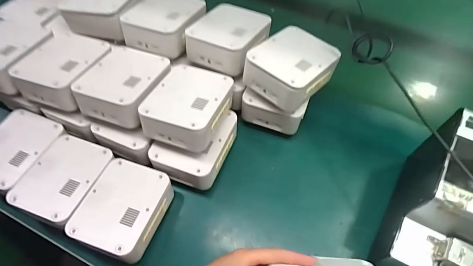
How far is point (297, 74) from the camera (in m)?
0.428
